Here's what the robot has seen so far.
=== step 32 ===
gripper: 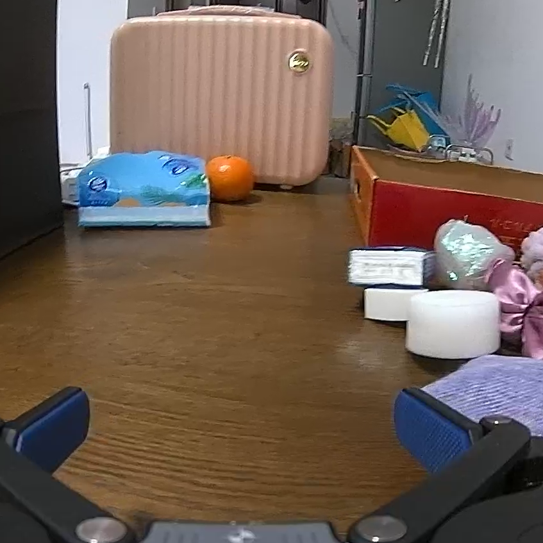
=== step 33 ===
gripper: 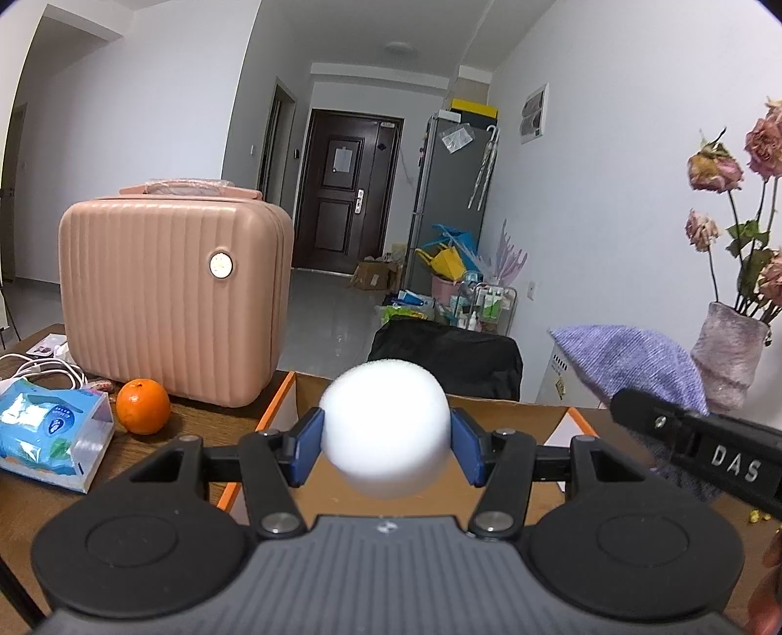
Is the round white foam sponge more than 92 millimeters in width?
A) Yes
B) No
B) No
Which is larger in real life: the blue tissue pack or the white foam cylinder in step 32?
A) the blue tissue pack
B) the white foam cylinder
A) the blue tissue pack
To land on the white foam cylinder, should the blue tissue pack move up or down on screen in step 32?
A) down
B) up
A) down
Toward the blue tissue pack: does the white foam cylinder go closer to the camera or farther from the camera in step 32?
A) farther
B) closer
A) farther
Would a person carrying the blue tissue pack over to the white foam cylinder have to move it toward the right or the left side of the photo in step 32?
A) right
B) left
A) right
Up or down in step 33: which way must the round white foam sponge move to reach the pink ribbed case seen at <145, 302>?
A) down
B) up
B) up
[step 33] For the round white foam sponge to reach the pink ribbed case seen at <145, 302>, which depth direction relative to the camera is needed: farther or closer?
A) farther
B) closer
A) farther
